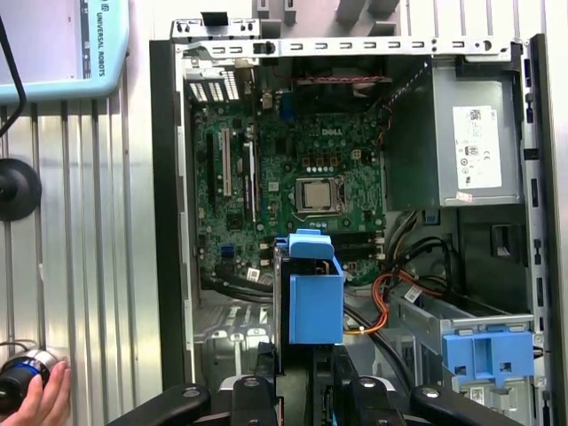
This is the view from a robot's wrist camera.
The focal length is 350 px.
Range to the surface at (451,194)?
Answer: ~32.7 cm
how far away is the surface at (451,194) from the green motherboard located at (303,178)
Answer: ~18.9 cm
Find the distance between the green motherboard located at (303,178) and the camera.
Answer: ~45.9 cm
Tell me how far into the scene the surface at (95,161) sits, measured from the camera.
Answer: ~46.7 cm
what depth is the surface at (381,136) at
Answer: ~47.0 cm
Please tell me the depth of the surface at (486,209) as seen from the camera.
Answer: ~41.0 cm
